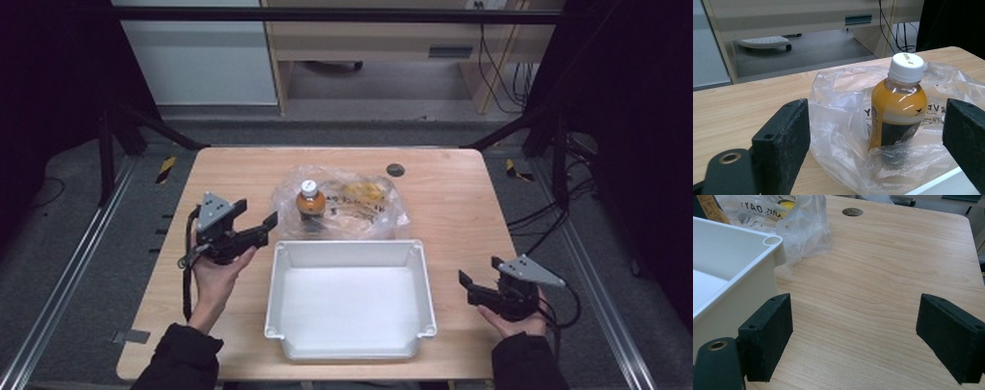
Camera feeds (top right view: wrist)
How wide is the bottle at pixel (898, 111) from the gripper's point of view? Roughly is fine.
It measures about 5 centimeters.
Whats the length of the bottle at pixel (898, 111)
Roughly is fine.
I'd guess 9 centimeters.
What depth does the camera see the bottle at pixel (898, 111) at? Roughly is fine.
The depth is 20 centimeters.
